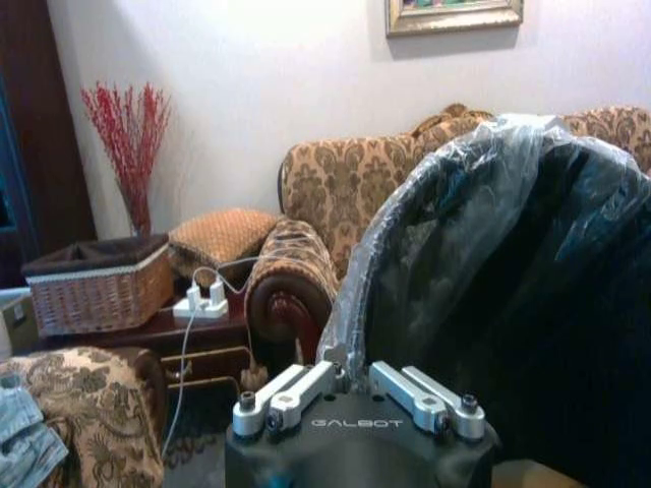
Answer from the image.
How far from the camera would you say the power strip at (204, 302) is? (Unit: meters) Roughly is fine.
1.32

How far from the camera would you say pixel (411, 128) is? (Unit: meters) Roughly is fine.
2.02

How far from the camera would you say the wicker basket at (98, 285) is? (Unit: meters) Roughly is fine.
1.25

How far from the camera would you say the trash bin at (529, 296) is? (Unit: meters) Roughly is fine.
0.28

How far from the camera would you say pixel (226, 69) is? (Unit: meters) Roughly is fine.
1.89

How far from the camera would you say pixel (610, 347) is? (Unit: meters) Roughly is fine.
0.25

